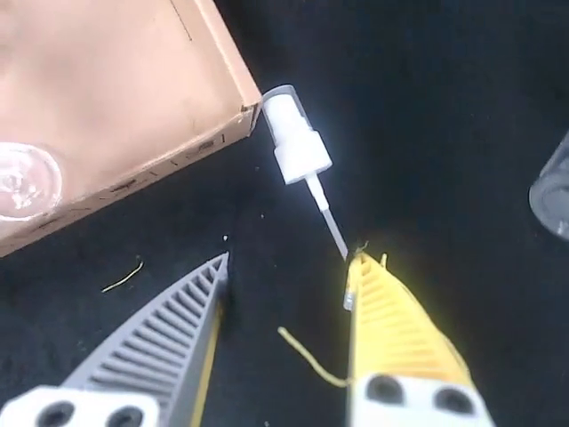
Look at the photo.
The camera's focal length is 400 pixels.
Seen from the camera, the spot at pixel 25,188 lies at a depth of 18.5 cm.
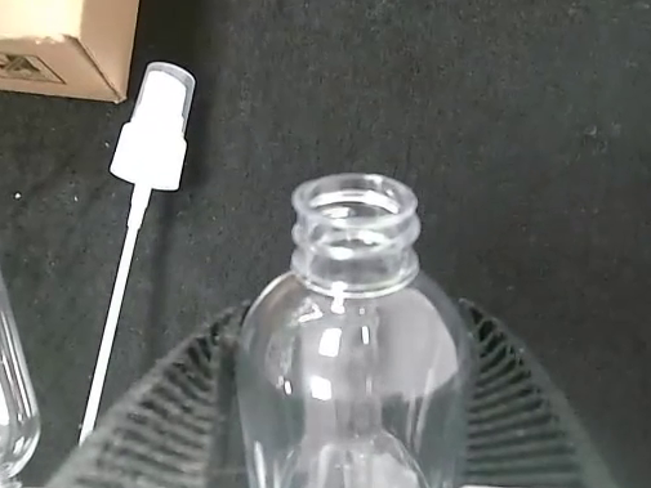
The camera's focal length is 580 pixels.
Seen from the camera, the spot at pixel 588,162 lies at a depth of 22.4 cm.
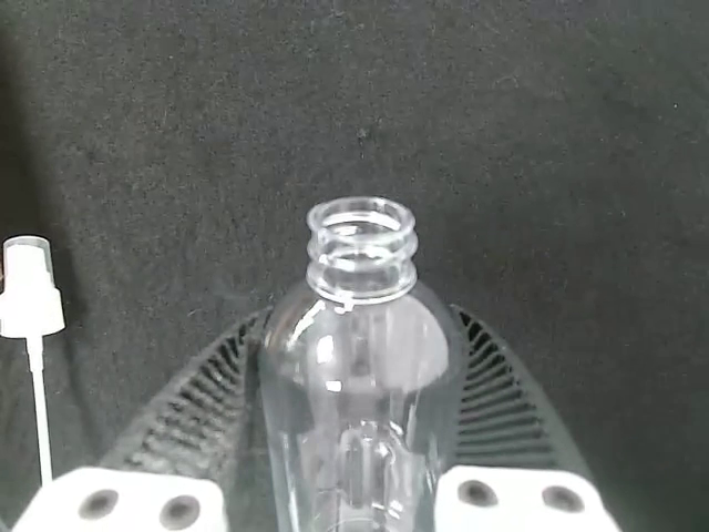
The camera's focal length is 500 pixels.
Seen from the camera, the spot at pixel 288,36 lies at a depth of 24.8 cm.
